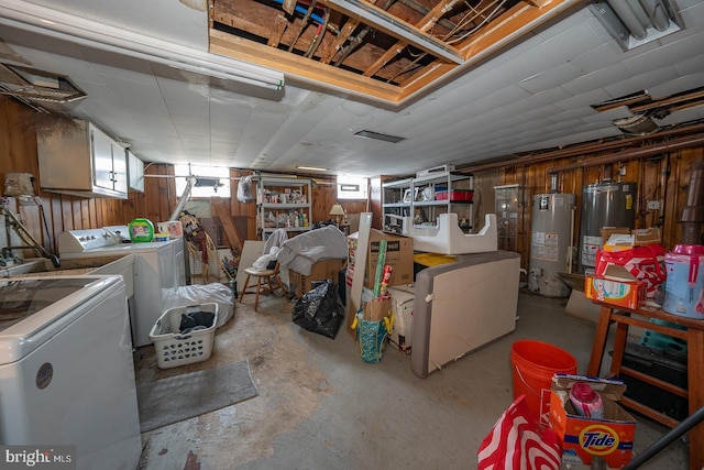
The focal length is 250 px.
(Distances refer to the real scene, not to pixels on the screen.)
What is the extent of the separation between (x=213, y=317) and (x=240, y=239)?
2.71m

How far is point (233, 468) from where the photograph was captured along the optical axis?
1.24 metres

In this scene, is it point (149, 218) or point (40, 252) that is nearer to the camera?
point (40, 252)

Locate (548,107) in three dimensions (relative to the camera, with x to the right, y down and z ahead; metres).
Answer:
(1.77, -1.15, 2.24)

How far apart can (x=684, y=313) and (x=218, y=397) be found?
2628mm

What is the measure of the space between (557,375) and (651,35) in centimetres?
191

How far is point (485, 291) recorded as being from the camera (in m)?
2.15

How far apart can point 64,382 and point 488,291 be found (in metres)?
2.50

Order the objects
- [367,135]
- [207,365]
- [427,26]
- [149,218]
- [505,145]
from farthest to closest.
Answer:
[149,218] > [505,145] > [367,135] > [207,365] > [427,26]

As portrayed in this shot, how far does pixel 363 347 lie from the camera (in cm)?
208

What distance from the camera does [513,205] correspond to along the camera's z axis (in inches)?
160

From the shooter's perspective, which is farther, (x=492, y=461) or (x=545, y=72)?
(x=545, y=72)

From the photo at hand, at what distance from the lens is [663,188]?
2900 mm

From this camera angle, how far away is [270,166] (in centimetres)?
464

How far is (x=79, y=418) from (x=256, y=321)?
2201 mm

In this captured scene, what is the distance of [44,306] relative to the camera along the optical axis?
84 cm

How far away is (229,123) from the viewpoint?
250 cm

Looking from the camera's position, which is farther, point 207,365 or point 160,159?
point 160,159

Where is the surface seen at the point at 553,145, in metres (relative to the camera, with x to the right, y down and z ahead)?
(2.79, -1.23, 3.44)

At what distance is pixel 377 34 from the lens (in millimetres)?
1520

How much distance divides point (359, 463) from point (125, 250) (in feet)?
8.53

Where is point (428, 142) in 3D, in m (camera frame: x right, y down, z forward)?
(0.99, -1.19, 3.22)

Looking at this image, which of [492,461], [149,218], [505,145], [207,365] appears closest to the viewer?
[492,461]
